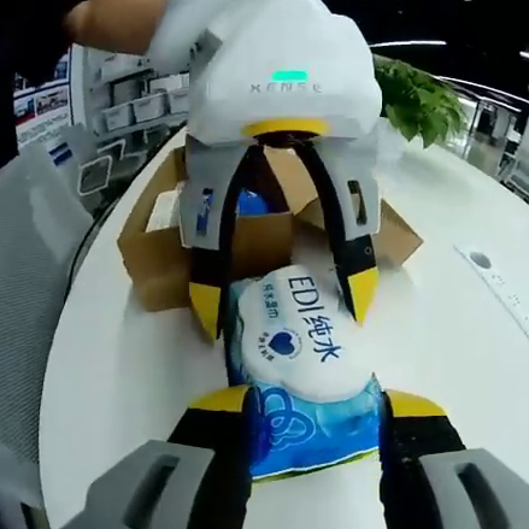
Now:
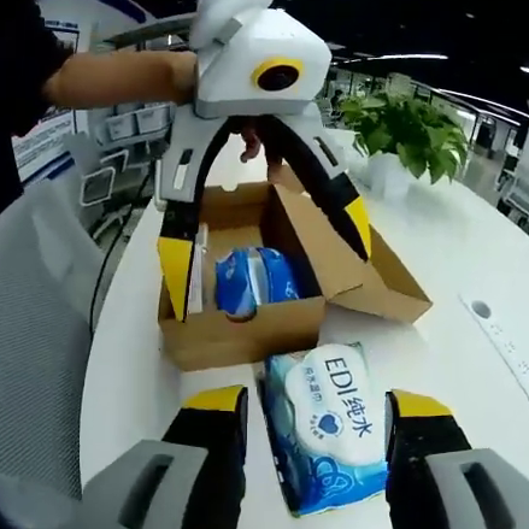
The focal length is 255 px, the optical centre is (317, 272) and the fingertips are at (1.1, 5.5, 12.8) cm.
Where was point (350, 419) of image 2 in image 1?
[311, 340]
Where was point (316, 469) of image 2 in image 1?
[264, 404]
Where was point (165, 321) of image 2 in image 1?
[126, 239]
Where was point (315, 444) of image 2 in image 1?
[263, 367]
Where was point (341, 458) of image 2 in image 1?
[296, 389]
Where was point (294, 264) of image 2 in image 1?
[269, 197]
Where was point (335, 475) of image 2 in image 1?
[289, 414]
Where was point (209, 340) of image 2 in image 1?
[171, 264]
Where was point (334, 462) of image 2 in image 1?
[287, 395]
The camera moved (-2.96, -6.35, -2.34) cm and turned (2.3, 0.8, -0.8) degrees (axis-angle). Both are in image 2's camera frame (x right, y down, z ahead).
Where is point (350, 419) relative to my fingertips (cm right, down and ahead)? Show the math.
Same point in image 1: (311, 340)
Lens distortion: too large to triangulate
Depth by eye ~ 16.3 cm
Right of the camera ~ 2.4 cm
Down from the camera ~ 10.7 cm
Offset = (right, down, depth) - fingertips = (2.4, 10.7, 16.3) - (1.1, 5.5, 12.8) = (1.3, 5.2, 3.5) cm
Is that point where the fingertips would close? no
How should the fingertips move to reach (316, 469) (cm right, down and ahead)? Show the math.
Same point in image 1: (264, 404)
Lens distortion: too large to triangulate
Depth by eye ~ 13.8 cm
Right of the camera ~ -0.1 cm
Down from the camera ~ 13.6 cm
Offset = (right, down, depth) - fingertips = (-0.1, 13.6, 13.8) - (1.1, 5.5, 12.8) = (-1.2, 8.1, 1.0) cm
Is that point where the fingertips would close? no
